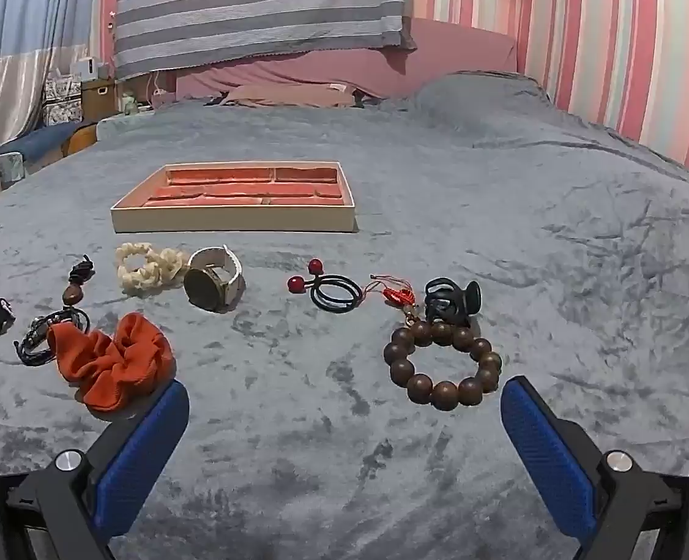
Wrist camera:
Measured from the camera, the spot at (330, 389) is 27 cm away.
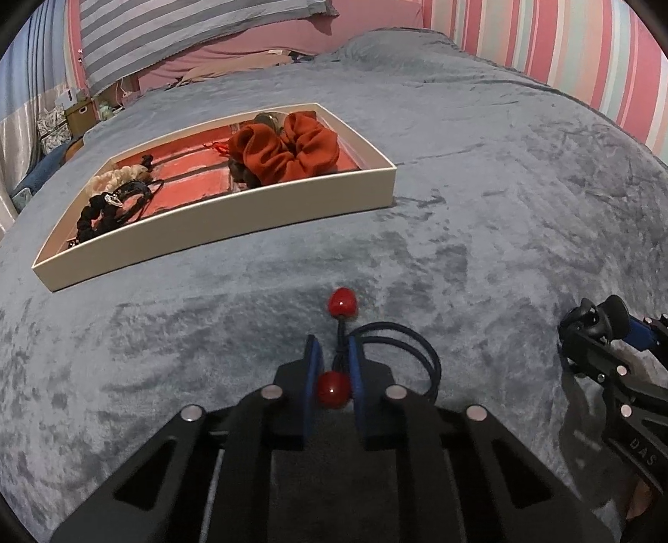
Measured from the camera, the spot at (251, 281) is 15 cm away.
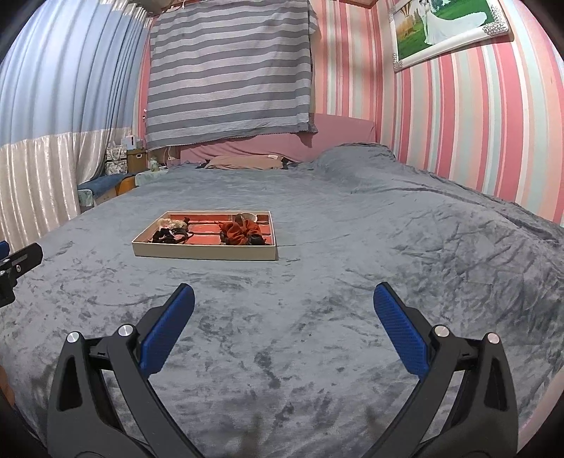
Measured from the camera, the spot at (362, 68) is 181 cm away.
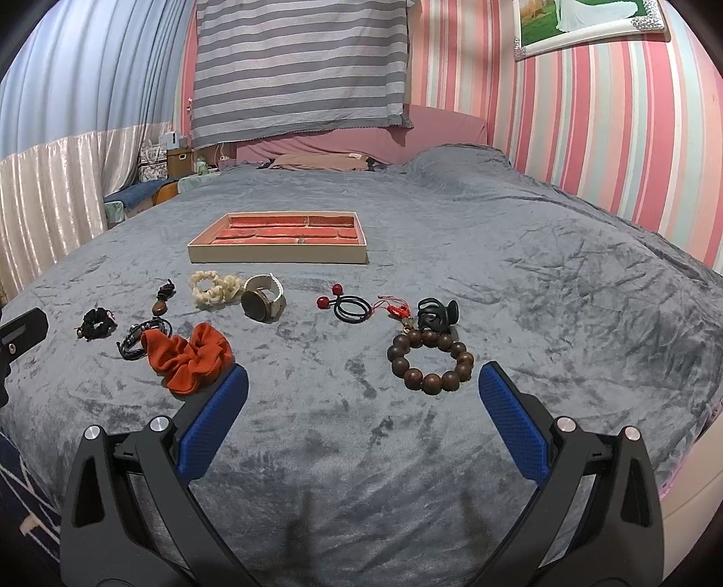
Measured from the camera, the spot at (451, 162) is 151 cm away.
